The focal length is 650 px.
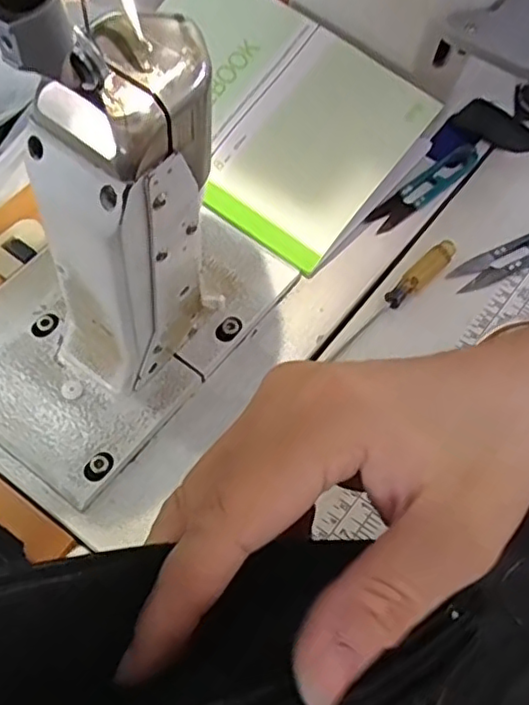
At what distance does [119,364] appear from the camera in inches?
13.96

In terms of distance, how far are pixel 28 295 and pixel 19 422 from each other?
0.088 metres

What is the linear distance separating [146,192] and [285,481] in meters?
0.152

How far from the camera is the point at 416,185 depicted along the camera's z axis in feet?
1.522

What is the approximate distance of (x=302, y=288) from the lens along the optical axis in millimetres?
418

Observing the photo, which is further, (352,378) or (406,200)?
(406,200)

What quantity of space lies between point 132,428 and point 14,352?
3.30 inches

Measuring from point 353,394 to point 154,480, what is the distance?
0.224 meters

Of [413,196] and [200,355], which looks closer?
[200,355]

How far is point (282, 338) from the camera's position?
0.401 m

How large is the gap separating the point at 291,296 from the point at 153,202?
165 mm

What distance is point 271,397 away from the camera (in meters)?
0.168

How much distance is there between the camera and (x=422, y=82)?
0.454m

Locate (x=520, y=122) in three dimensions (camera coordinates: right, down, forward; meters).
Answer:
(0.187, -0.167, 0.496)

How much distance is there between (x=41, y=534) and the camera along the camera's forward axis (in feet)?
1.112

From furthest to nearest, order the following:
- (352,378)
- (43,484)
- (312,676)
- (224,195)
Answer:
(224,195), (43,484), (352,378), (312,676)

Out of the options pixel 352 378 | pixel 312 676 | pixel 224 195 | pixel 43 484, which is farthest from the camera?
pixel 224 195

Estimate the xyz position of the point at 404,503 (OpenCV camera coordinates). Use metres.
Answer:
(0.035, 0.037, 0.159)

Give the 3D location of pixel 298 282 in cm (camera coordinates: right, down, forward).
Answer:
(2.2, -4.4, 42.0)

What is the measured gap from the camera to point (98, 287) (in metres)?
0.303

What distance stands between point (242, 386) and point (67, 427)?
0.102 m

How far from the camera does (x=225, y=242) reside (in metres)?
0.421

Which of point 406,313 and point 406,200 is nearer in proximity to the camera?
point 406,313
